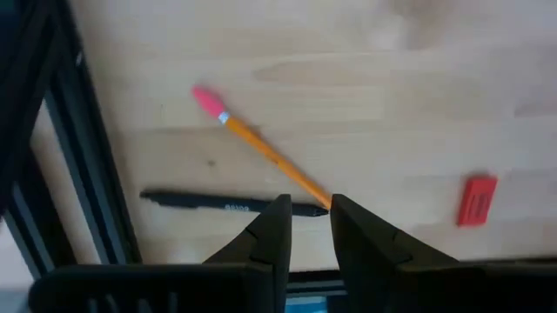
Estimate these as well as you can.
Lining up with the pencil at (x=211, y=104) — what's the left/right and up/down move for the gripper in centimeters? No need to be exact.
6 centimetres to the left, 3 centimetres up

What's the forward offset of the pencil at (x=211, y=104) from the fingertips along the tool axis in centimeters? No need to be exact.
Roughly 9 centimetres

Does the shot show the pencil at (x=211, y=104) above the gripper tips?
Yes

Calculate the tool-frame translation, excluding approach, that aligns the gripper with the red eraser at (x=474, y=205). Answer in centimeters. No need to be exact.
15 centimetres to the right, 6 centimetres down

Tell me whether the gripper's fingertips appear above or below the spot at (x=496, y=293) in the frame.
Above

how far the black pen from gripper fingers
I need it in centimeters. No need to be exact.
Roughly 14 centimetres

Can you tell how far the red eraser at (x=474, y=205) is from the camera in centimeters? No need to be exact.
Roughly 23 centimetres

